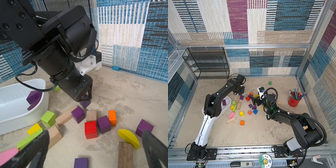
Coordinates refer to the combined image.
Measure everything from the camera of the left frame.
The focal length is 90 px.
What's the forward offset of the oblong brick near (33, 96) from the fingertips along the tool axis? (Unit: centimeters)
23.2

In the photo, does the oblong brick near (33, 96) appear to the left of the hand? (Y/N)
Y

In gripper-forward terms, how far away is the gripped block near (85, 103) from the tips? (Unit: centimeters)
19.9

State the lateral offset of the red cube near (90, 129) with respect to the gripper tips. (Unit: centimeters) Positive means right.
-1.5

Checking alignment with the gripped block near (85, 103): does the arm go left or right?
left

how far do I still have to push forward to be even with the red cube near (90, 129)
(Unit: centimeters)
10.5

